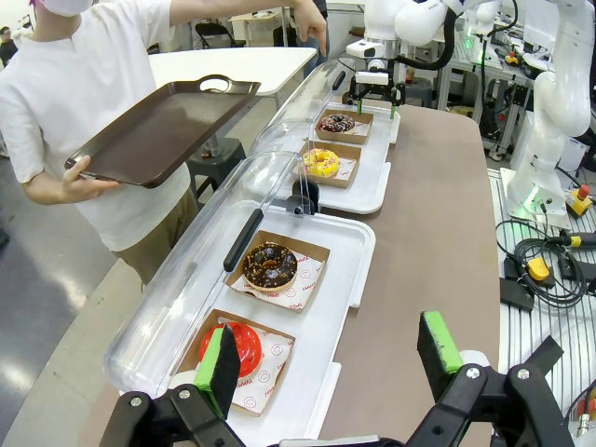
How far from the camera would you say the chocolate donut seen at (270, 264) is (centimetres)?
It's 56 cm away.

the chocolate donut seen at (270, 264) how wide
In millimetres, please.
Approximately 89 mm.

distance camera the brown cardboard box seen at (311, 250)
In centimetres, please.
Roughly 59 cm.

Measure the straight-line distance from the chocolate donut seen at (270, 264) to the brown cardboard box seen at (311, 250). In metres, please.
0.08 m or so.

